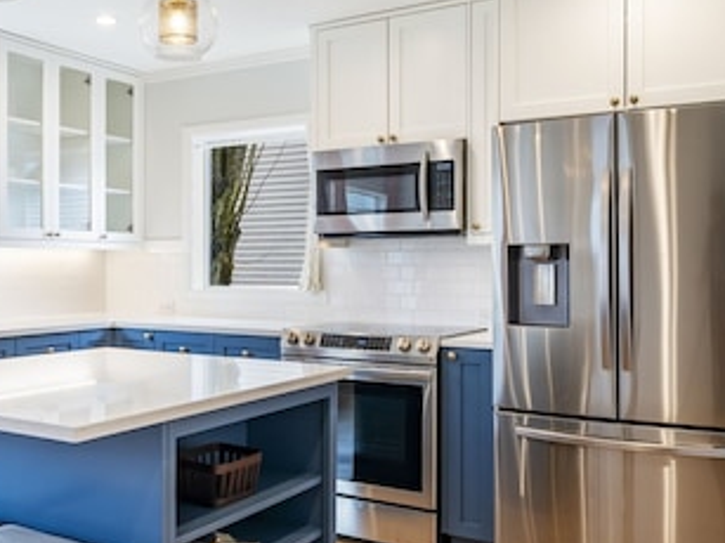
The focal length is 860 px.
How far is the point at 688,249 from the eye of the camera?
317 centimetres

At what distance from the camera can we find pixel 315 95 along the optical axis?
171 inches

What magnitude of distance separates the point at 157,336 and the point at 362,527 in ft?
4.91

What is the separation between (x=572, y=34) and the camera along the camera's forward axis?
3.47m

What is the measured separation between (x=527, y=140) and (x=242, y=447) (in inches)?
67.9

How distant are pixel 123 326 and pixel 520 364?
2265 mm

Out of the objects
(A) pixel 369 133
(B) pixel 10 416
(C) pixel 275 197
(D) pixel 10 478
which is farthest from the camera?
(C) pixel 275 197

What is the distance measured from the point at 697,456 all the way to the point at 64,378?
7.11 ft

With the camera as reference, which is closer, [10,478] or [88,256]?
[10,478]

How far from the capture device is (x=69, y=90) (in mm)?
4760

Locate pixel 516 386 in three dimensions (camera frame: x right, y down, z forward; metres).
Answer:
(0.58, 0.44, 3.47)

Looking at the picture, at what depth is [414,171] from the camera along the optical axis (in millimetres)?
4070

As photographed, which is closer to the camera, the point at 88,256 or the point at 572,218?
the point at 572,218

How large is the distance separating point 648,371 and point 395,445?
113cm

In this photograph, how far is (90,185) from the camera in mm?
4923

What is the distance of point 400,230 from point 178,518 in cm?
226

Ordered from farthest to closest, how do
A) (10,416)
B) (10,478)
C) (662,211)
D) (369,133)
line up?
(369,133) > (662,211) > (10,478) > (10,416)

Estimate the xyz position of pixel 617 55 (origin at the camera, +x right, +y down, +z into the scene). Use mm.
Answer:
(942, -818, 3396)

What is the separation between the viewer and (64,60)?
4680 mm

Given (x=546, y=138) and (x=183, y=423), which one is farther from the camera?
(x=546, y=138)

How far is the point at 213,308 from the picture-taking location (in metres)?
5.15

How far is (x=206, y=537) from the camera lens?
2.30m

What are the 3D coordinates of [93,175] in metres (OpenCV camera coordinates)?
(-1.61, -0.57, 4.94)
